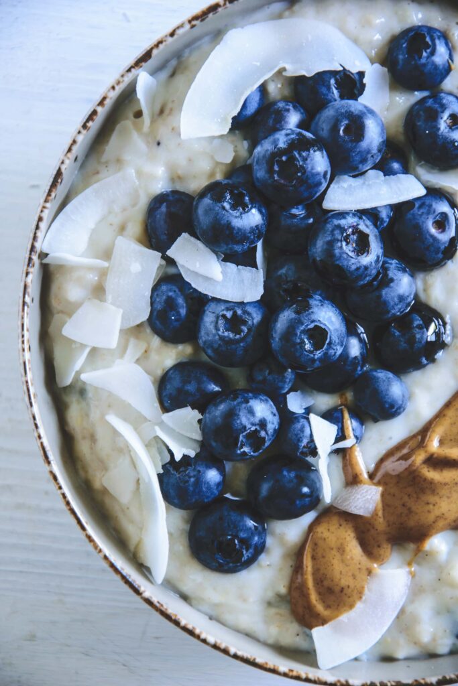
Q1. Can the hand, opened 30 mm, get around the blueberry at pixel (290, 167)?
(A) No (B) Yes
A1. B

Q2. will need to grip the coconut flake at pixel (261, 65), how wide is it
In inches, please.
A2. 0.4 in

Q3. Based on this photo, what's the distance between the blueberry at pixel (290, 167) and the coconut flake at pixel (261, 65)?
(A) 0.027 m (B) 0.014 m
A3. A

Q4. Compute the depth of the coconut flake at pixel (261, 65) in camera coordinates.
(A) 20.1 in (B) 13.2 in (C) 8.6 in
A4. C

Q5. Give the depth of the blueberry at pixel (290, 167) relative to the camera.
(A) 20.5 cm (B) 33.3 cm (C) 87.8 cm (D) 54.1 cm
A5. A

